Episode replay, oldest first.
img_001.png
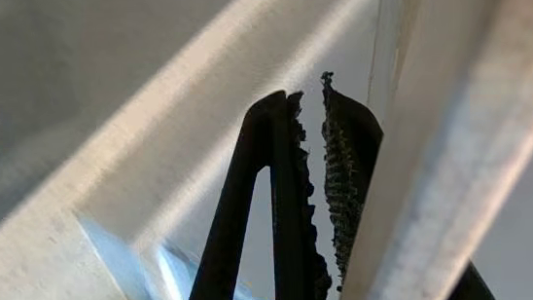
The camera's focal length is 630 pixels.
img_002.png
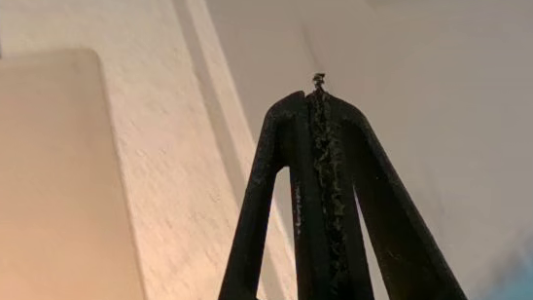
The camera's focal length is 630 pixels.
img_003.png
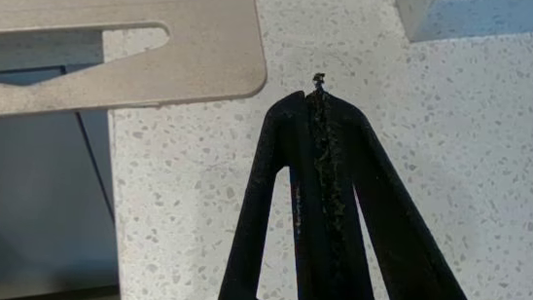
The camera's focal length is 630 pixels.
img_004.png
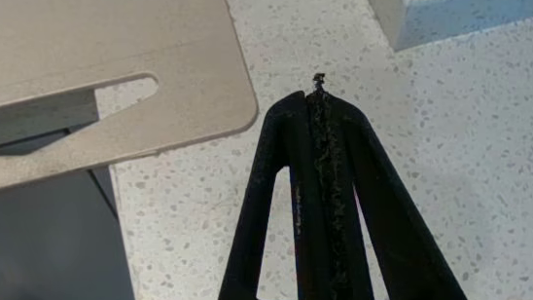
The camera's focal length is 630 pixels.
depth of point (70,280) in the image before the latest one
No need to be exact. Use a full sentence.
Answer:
The range from the camera to point (70,280) in the image before the latest one is 97 cm.
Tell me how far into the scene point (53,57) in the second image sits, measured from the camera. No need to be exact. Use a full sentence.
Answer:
Point (53,57) in the second image lies at roughly 52 cm from the camera.
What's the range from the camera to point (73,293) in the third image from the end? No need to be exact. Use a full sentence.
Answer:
The camera depth at point (73,293) in the third image from the end is 40 cm.
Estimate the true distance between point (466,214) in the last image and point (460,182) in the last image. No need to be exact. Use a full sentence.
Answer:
Point (466,214) in the last image and point (460,182) in the last image are 2 cm apart.
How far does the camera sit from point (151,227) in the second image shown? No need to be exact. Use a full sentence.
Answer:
From where the picture was taken, point (151,227) in the second image shown is about 47 cm away.
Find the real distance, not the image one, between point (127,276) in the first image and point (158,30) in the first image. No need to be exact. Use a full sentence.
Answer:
The distance separating point (127,276) in the first image and point (158,30) in the first image is roughly 17 cm.
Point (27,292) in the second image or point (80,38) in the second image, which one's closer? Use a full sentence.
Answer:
In the depth comparison of point (80,38) in the second image and point (27,292) in the second image, the closer one is point (27,292) in the second image.
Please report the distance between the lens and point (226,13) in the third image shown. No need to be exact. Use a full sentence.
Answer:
The camera depth at point (226,13) in the third image shown is 35 cm.
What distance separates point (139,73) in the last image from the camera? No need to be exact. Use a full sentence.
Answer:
By my estimate, point (139,73) in the last image is 35 cm from the camera.
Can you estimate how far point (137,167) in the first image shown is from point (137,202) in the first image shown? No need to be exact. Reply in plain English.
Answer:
Straight-line distance, point (137,202) in the first image shown to point (137,167) in the first image shown: 2 cm.
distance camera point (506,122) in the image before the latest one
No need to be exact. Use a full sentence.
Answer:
In camera coordinates, point (506,122) in the image before the latest one has a depth of 36 cm.
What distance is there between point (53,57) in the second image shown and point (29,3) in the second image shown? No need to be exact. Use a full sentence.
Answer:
The straight-line distance between point (53,57) in the second image shown and point (29,3) in the second image shown is 9 cm.
